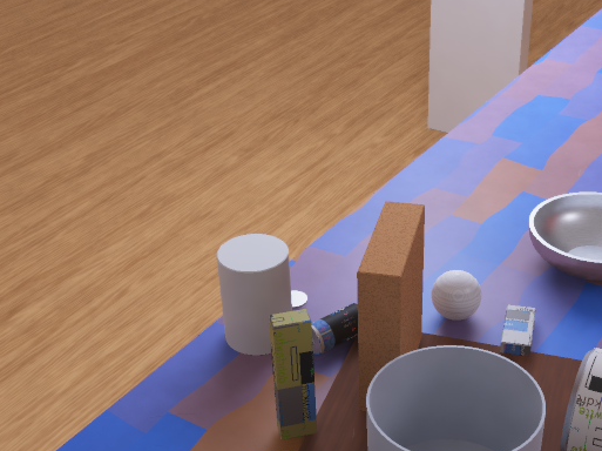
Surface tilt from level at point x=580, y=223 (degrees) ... 38 degrees
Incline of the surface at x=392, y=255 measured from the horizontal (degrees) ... 0 degrees
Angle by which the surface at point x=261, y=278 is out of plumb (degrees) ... 0 degrees
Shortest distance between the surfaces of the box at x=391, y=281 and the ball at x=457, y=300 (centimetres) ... 2 cm
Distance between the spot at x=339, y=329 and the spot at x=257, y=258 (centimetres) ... 9 cm
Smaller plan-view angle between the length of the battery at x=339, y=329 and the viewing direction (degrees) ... 55 degrees
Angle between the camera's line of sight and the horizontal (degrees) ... 31 degrees
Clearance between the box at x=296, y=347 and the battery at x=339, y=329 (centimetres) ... 7 cm
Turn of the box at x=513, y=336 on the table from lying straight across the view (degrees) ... 75 degrees
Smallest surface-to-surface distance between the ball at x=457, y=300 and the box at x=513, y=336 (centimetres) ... 2 cm
